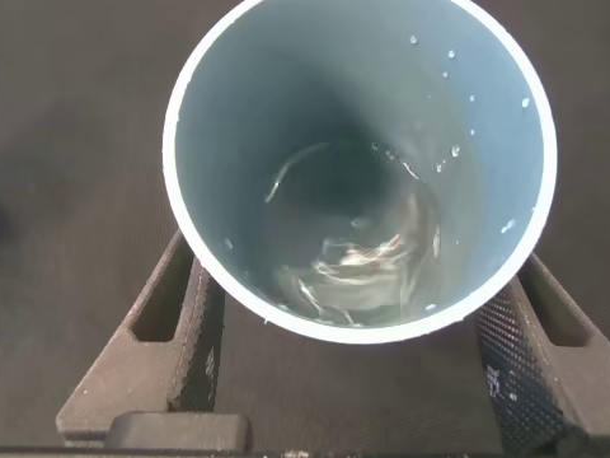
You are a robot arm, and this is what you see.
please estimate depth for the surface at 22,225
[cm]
approx. 25.2 centimetres

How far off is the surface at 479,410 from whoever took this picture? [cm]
approx. 20.0 centimetres

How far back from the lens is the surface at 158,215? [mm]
approx. 245 millimetres

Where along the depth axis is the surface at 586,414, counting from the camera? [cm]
approx. 6.9 centimetres

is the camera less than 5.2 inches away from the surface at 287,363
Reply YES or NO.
NO

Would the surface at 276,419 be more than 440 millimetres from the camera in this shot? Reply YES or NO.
NO

